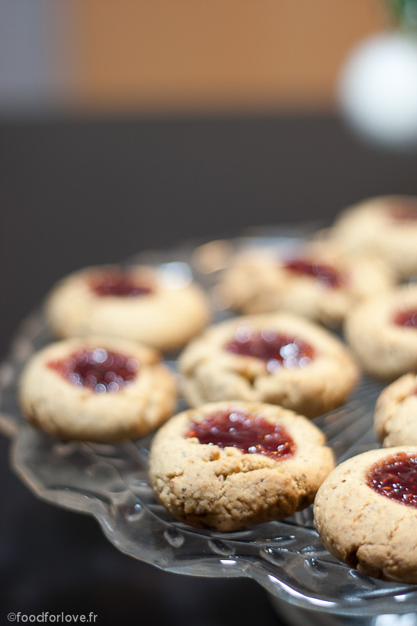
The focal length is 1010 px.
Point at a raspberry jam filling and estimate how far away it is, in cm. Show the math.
Pixel: (244, 433)
Opposite edges: (191, 423), (294, 444)
Apparent span = √((294 − 191)² + (444 − 423)²) = 105 px
Real span ≈ 3.0 cm
Distance from the camera = focal length × real span ÷ apparent span = 1010 × 3.0 ÷ 105 = 28.9 cm
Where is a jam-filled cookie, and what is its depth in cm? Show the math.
Pixel: (237, 464)
Opposite edges: (149, 471), (331, 458)
Apparent span = √((331 − 149)² + (471 − 458)²) = 182 px
Real span ≈ 5.0 cm
Distance from the camera = focal length × real span ÷ apparent span = 1010 × 5.0 ÷ 182 = 27.7 cm
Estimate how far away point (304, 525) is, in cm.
27.1
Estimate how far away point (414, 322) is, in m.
0.348
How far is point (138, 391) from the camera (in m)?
0.316
